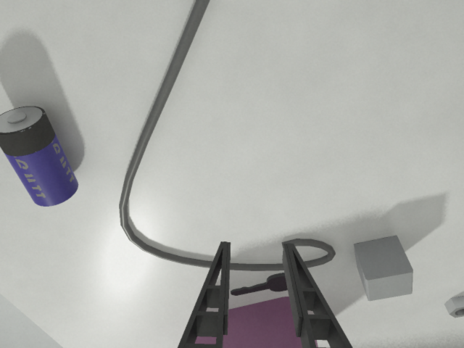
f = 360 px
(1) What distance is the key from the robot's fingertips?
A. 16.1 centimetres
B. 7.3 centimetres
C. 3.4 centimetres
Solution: A
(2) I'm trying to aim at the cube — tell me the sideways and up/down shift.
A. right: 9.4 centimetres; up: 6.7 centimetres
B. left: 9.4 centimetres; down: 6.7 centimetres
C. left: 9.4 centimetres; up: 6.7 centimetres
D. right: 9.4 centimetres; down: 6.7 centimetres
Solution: D
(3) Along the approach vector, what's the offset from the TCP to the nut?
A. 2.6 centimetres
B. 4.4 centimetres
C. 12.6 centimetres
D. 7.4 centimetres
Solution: C
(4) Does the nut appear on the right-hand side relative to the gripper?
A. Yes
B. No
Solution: A
